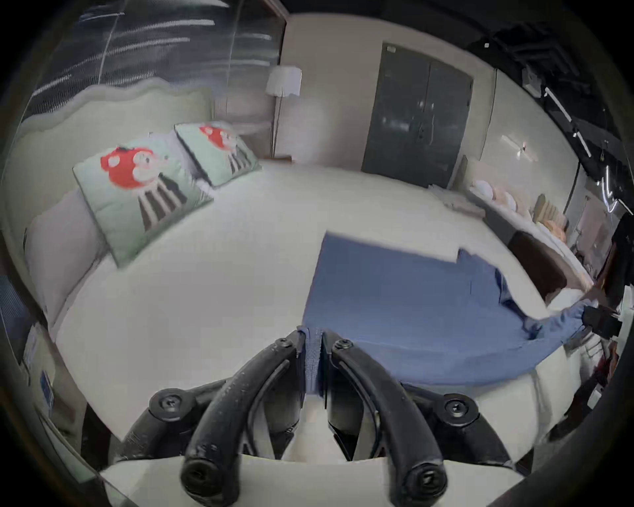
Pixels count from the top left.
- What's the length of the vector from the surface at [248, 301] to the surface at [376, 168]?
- 275.7 centimeters
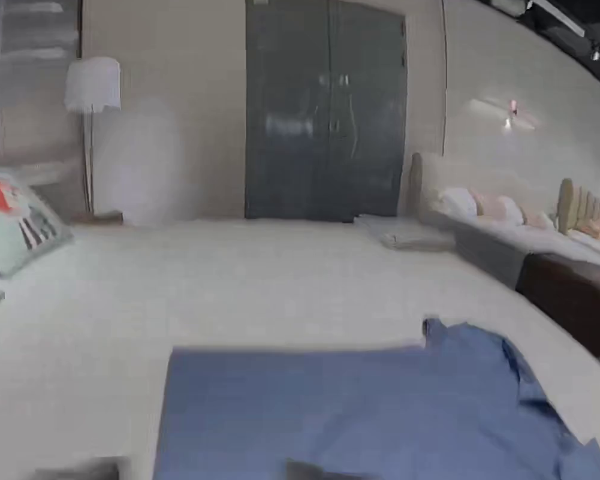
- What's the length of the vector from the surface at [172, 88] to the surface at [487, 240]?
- 259.9 centimeters
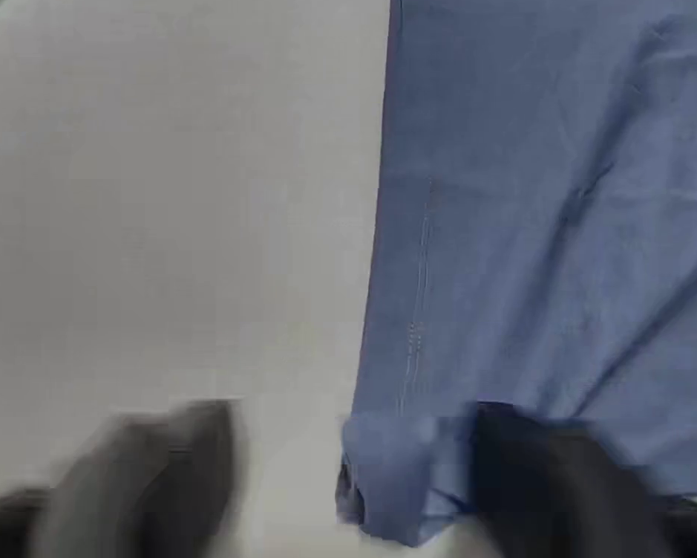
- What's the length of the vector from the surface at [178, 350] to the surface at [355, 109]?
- 13.5 centimeters
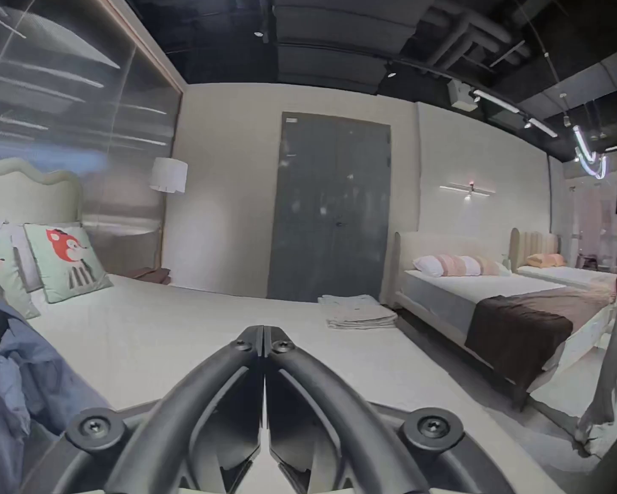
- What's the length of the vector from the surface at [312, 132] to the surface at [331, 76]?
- 78.3 centimeters
